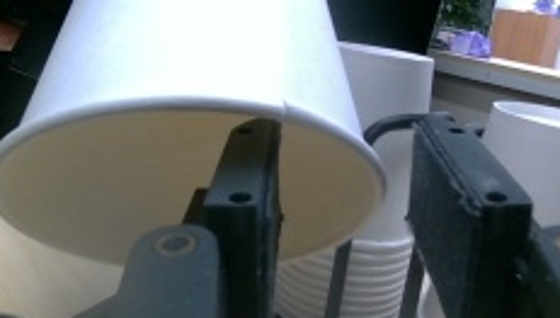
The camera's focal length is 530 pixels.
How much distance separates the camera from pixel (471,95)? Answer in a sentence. It's about 66.4in away.
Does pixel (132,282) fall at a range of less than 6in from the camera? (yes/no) yes
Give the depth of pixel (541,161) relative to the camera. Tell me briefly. Around 6.6in.
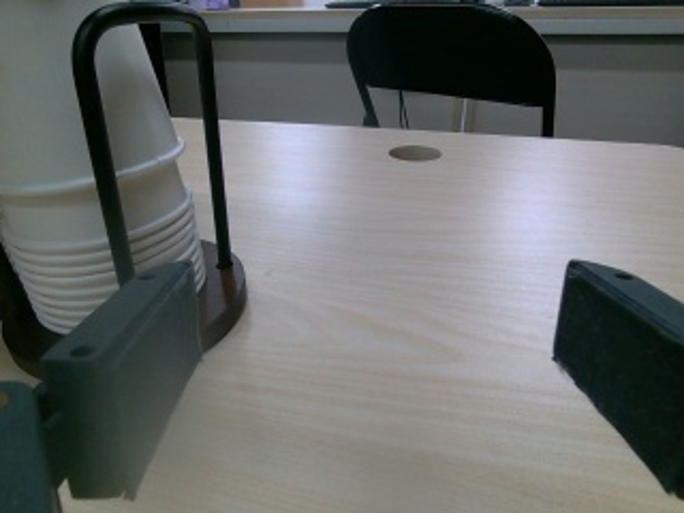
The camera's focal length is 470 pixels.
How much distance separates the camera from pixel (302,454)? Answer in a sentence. It's about 6.1in away.
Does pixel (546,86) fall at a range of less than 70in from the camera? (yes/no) yes
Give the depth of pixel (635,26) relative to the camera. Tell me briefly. Around 49.2in.
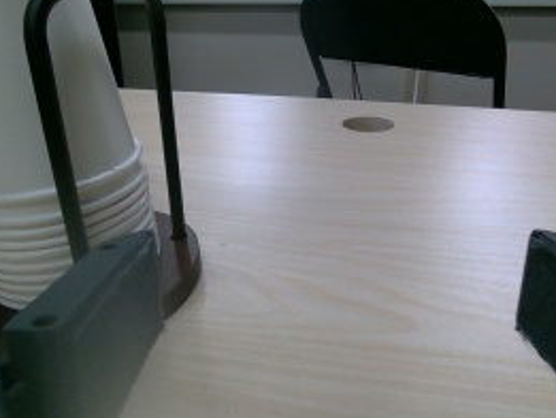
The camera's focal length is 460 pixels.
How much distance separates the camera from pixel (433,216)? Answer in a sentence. It's about 10.8in away.
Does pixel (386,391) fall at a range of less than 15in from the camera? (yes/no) yes
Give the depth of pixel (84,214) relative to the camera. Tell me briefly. Around 7.0in.
